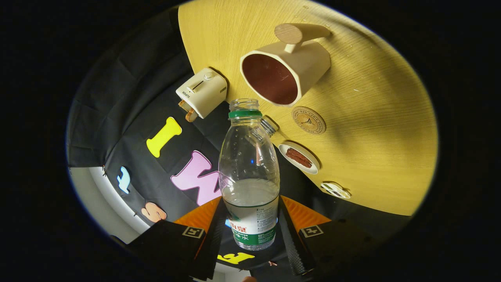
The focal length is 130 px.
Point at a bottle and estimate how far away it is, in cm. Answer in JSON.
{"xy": [249, 173], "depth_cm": 10.2}
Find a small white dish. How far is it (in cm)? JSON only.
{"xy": [286, 145], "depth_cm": 47.1}
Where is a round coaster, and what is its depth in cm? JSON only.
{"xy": [308, 120], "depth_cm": 28.8}
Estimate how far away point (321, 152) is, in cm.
35.9
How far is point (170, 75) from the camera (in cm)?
62.3
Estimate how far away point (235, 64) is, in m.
0.284
